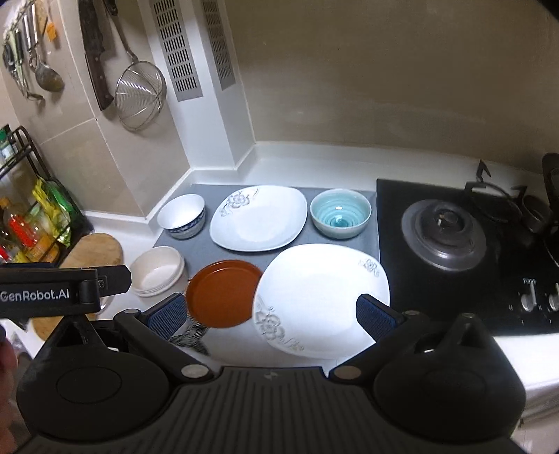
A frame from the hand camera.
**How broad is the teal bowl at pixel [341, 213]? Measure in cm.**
12.2cm

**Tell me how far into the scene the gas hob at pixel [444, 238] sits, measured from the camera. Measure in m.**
0.409m

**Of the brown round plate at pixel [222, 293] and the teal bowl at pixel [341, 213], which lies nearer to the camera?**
The brown round plate

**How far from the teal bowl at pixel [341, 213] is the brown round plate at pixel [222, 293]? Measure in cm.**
28.2cm

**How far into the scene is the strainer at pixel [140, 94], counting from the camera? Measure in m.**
0.415m

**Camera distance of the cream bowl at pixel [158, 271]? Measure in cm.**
47.2cm

